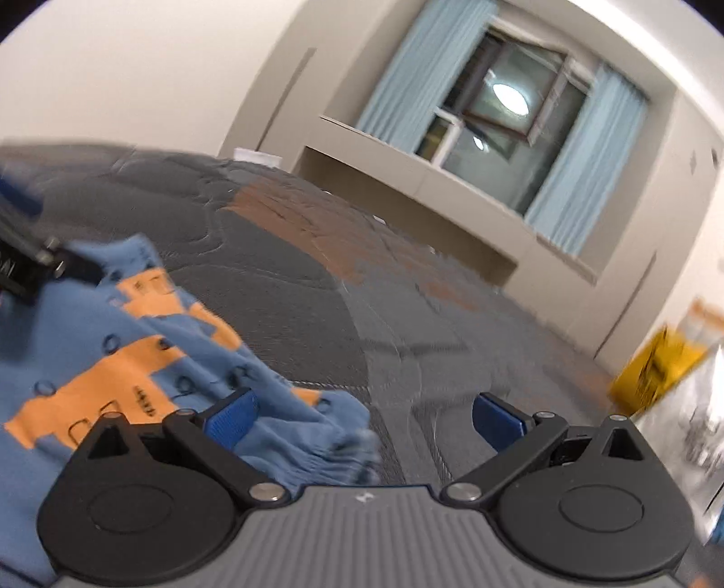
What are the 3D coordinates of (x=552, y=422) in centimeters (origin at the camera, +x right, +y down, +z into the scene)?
(5.3, 3.2, 8.2)

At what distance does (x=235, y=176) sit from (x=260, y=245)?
17.27 inches

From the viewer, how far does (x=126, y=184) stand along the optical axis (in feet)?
1.140

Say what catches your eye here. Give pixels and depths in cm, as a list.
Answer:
- pants (136, 353): 12.5 cm

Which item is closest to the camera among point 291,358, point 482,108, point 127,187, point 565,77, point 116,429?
point 116,429

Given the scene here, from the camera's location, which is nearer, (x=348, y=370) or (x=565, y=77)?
(x=348, y=370)

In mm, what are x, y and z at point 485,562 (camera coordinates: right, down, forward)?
(19, 41, 41)

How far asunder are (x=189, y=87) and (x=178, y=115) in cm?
16.3

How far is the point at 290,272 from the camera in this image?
14.94 inches

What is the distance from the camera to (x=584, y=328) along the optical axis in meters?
1.653

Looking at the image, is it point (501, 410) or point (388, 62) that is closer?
point (501, 410)

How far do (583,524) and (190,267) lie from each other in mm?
315

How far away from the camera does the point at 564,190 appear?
6.047ft

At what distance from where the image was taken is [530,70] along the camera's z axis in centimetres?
183.2

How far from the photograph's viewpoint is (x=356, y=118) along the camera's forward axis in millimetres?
2022

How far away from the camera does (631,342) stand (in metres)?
1.580

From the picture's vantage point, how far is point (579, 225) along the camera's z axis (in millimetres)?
1889

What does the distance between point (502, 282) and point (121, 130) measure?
2.136 m
